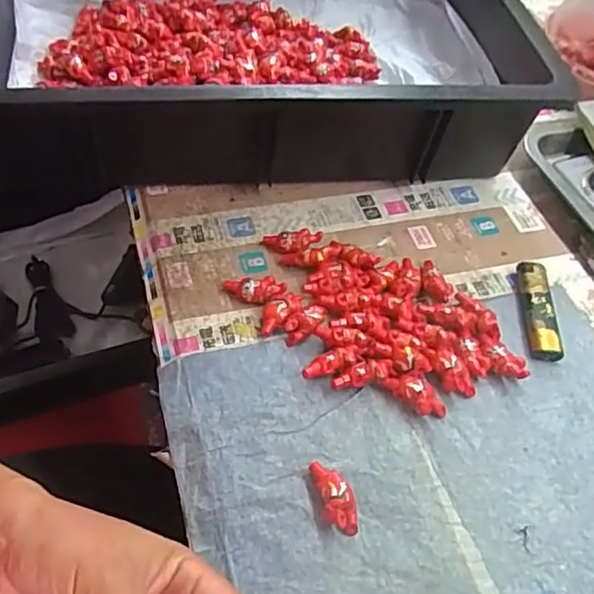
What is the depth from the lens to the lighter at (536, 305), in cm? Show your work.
Opposite edges: (528, 261), (547, 362)
Actual size across the line of sight ≈ 7.2 cm
Apparent size = √((547 − 528)² + (362 − 261)²) = 103 px
Focal length ≈ 600 px
Depth = focal length × actual size / apparent size = 600 × 7.2 / 103 = 41.9 cm
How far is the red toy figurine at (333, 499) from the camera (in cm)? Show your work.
Opposite edges: (321, 463), (343, 535)
Actual size across the line of sight ≈ 4.2 cm
Apparent size = √((343 − 321)² + (535 − 463)²) = 75 px
Depth = focal length × actual size / apparent size = 600 × 4.2 / 75 = 33.6 cm
